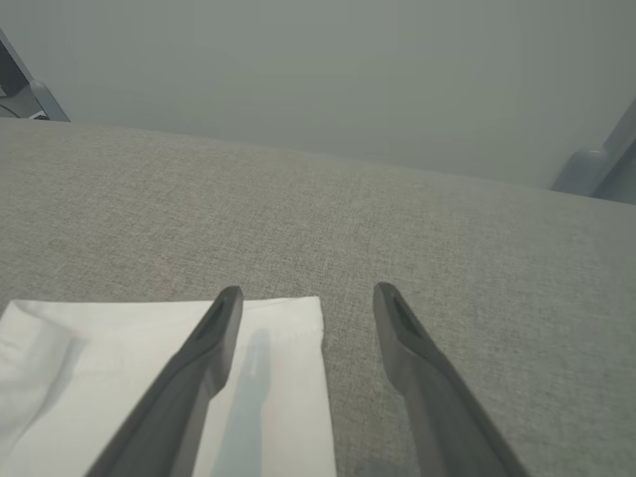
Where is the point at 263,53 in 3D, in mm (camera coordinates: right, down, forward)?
(-73, -247, 434)

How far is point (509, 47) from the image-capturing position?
35.5cm

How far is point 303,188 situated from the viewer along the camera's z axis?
211mm

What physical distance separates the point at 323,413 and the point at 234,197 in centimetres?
13.2

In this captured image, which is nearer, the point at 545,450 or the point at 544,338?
the point at 545,450

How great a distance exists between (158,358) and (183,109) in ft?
1.669

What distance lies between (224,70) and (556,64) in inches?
16.16

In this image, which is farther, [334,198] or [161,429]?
[334,198]

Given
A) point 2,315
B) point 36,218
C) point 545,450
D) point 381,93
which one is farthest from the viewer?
point 381,93

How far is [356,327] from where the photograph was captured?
5.79 inches

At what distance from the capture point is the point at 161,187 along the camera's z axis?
0.208 meters

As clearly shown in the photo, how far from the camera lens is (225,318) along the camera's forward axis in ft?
0.289

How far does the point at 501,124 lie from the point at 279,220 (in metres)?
0.368

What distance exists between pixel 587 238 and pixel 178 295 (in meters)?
0.226

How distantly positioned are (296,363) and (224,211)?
3.96 inches

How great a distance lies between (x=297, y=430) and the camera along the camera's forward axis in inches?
4.69

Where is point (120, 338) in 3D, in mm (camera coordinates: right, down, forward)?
(-85, 43, 137)

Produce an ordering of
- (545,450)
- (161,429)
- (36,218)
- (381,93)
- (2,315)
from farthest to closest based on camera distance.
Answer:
(381,93)
(36,218)
(2,315)
(545,450)
(161,429)

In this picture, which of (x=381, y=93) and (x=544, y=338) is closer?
(x=544, y=338)

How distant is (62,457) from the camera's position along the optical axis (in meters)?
0.109

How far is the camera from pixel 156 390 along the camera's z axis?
65mm

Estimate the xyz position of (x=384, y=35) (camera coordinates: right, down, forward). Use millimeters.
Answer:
(77, -234, 379)

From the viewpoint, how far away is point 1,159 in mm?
229
